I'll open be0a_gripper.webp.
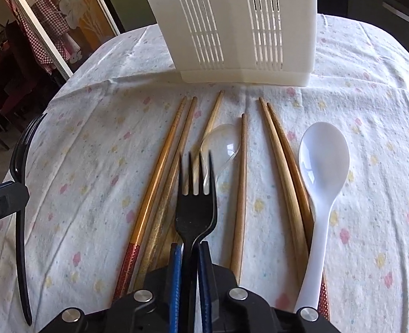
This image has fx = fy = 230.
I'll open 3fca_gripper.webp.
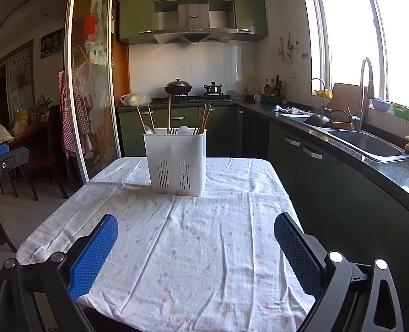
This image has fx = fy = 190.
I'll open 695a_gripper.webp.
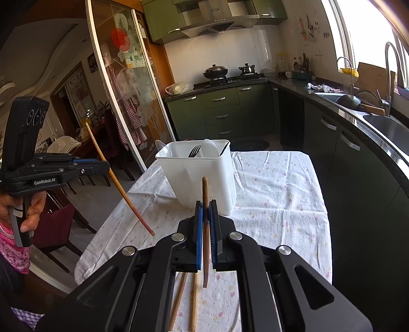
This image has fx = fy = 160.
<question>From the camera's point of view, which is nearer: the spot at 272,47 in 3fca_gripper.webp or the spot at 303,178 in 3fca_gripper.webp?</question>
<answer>the spot at 303,178 in 3fca_gripper.webp</answer>
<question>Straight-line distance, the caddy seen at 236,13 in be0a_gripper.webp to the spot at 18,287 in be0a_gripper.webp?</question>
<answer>about 299 mm</answer>
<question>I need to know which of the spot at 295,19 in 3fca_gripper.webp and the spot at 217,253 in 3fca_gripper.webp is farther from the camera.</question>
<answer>the spot at 295,19 in 3fca_gripper.webp</answer>
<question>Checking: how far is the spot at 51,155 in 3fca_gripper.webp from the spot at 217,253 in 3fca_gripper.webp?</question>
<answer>about 1938 mm</answer>
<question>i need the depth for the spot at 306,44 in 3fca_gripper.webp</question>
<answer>about 1314 mm</answer>
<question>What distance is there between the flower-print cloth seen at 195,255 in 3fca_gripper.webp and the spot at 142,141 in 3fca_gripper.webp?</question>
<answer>about 1929 mm</answer>
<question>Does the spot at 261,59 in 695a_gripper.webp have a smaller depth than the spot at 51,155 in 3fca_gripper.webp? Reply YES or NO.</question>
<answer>NO</answer>
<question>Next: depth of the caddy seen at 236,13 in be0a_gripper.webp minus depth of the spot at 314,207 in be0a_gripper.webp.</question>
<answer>about 23 mm</answer>
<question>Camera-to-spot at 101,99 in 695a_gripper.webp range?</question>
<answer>about 2350 mm</answer>
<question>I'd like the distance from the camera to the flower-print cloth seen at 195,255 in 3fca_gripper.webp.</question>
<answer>about 306 mm</answer>
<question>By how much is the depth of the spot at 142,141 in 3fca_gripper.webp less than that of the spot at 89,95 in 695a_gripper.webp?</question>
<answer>324 mm</answer>
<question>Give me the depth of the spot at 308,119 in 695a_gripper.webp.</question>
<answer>about 780 mm</answer>
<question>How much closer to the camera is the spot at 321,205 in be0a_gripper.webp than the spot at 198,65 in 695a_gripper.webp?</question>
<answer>1811 mm</answer>
